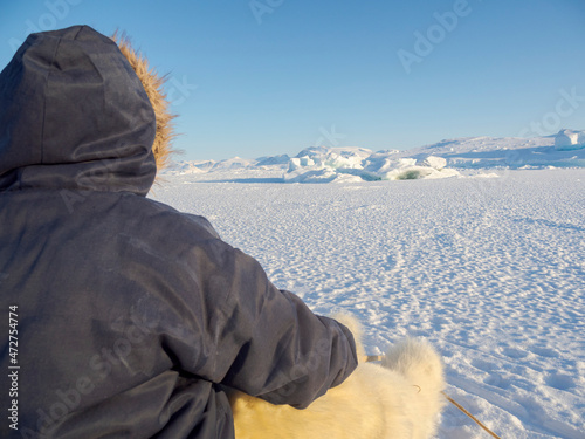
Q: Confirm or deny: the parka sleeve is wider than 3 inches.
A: Yep.
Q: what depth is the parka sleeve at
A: About 36.6 inches.
